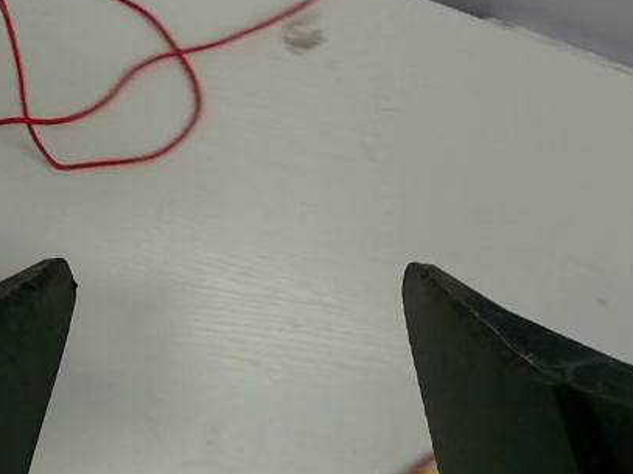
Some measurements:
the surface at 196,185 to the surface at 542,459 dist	25.8 centimetres
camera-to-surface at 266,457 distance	32.0 centimetres
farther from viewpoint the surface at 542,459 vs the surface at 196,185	The surface at 196,185
